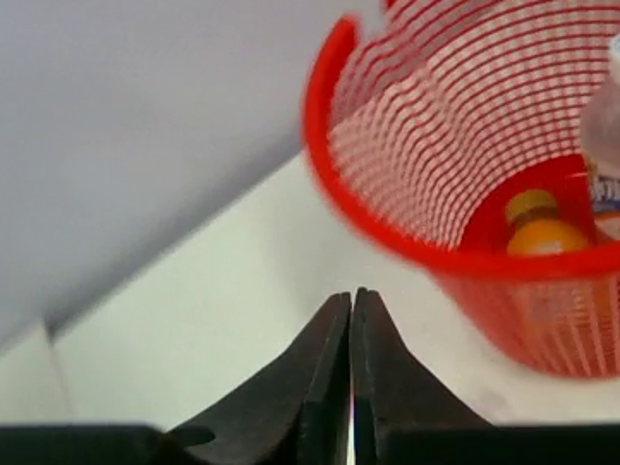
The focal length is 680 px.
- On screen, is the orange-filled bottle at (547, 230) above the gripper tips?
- Yes
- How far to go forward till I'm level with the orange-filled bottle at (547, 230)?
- Approx. 8.4 inches
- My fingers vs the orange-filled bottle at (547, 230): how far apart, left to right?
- Right 4.9 inches
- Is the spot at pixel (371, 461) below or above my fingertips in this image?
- Below
